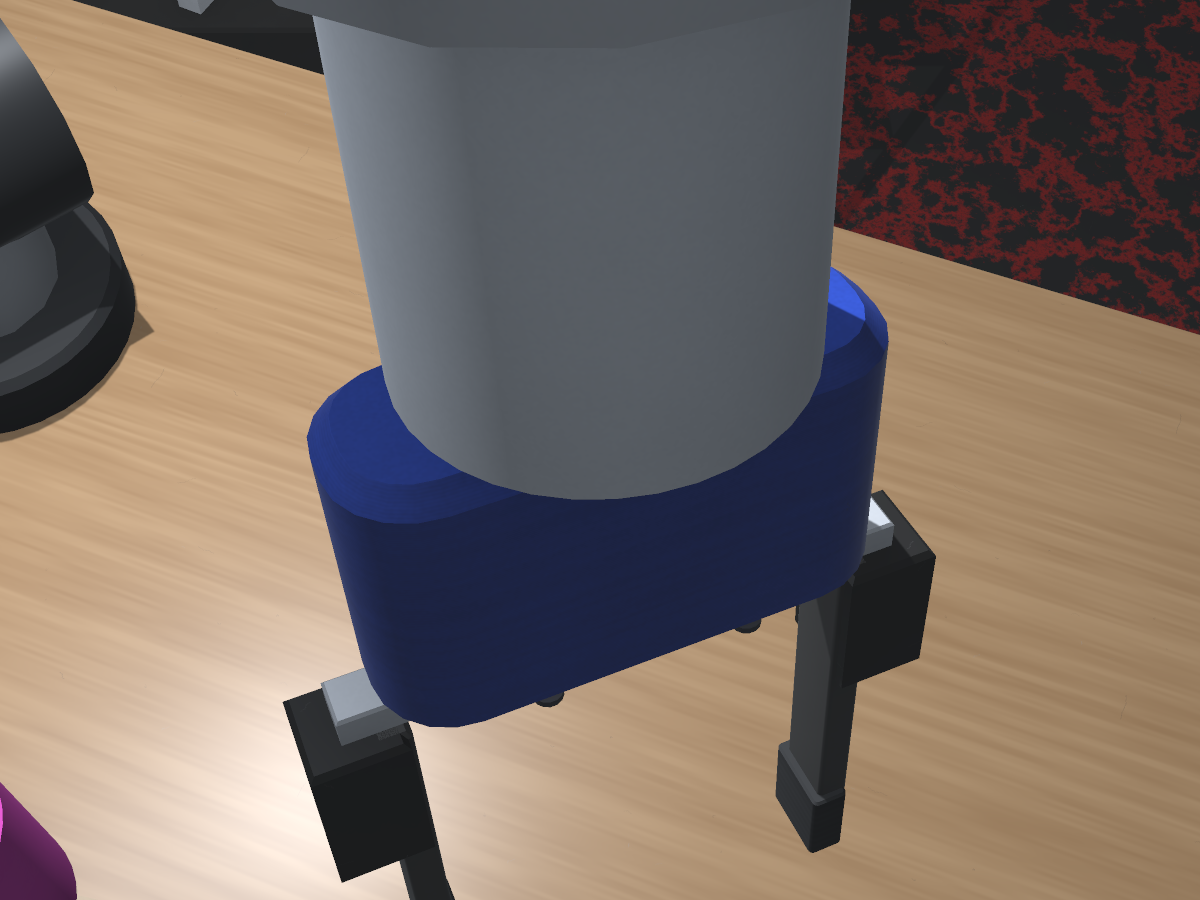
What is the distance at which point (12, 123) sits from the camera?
0.579 m

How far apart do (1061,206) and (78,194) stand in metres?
1.586

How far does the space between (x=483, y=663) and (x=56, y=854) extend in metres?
0.405

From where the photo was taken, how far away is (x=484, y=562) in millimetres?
196

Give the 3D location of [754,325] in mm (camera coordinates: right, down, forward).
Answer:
(18, -14, 169)

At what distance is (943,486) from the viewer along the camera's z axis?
671 mm

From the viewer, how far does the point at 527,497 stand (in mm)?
191

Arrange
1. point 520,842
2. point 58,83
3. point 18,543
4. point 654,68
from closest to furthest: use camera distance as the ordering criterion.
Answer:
point 654,68 → point 520,842 → point 18,543 → point 58,83

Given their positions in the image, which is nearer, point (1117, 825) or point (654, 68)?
point (654, 68)

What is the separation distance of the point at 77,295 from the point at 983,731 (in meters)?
0.443

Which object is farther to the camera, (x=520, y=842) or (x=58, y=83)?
(x=58, y=83)

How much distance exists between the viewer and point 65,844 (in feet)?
1.883

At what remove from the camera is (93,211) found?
700mm

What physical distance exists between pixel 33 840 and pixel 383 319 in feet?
1.349

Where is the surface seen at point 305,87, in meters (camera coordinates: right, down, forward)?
(-0.159, -0.195, 0.793)

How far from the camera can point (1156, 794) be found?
597 millimetres

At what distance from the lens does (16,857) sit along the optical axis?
499 mm

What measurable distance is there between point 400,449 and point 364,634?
3.4 centimetres

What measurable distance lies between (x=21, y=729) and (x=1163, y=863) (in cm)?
46.1

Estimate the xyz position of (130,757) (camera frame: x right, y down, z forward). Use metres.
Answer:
(-0.189, 0.124, 0.593)

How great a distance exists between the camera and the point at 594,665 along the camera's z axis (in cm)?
22.0

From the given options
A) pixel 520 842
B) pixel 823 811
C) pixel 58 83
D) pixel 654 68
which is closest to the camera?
pixel 654 68

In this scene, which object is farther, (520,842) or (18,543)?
(18,543)
